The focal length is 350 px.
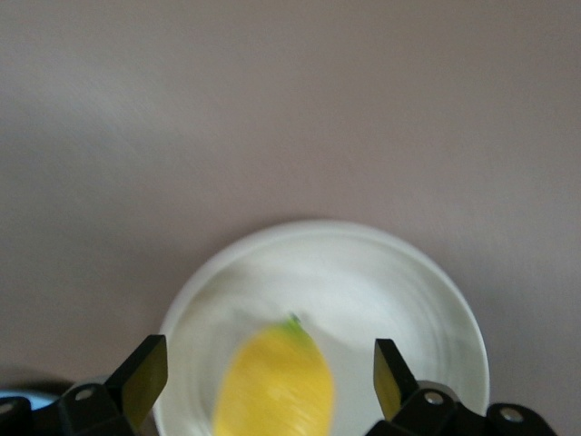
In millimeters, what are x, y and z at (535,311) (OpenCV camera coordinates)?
(155, 57, 224)

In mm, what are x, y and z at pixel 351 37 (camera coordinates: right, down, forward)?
(35, -111, 210)

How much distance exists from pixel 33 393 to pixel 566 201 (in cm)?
35.6

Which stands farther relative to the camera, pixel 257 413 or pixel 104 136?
pixel 104 136

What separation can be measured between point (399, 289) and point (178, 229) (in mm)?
140

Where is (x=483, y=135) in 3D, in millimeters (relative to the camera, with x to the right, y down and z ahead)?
(117, -53, 215)

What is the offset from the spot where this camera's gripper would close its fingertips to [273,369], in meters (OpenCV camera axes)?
(0.000, 0.017, 0.025)

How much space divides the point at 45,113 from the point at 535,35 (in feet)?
0.986

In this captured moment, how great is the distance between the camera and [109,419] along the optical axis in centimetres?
9.6

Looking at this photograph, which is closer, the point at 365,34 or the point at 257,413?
the point at 257,413

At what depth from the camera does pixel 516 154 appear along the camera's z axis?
0.710 feet

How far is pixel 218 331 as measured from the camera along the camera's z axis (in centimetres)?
21.2

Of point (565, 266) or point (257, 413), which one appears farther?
point (565, 266)

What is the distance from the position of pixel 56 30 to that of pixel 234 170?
0.440 feet

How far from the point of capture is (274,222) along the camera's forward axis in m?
0.218

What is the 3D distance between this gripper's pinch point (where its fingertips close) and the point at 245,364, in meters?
0.037

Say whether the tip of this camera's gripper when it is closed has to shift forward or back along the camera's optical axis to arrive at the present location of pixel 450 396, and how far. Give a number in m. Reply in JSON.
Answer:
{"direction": "back", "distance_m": 0.059}

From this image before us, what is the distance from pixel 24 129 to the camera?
213mm

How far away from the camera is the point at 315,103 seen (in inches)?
8.39

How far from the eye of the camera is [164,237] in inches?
8.61

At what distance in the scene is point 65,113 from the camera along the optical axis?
212mm

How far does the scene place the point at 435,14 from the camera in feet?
0.689

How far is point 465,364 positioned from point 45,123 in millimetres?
292

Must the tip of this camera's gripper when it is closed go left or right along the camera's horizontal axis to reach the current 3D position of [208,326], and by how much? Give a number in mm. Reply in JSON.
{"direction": "left", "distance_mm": 41}
